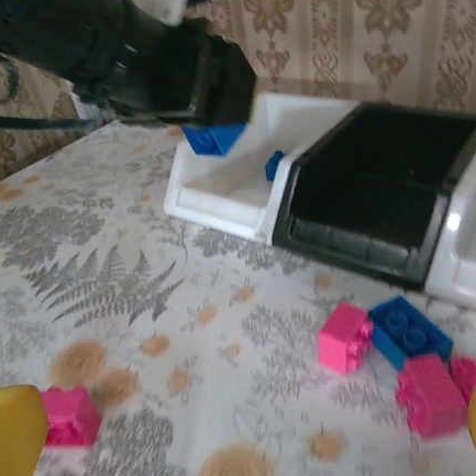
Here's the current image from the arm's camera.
### What's the range from the camera to the blue lego @ 403,334?
26.4 cm

### What's the range from the camera to the pink brick @ 438,409?
21.4 cm

### Give an estimate of the distance between the pink brick @ 438,409 and the blue lego @ 403,334.
5.6 cm

### Can I get the width of the pink brick @ 438,409?
2.8 cm

### Quick question, how long is the pink brick @ 438,409?
4.2 cm

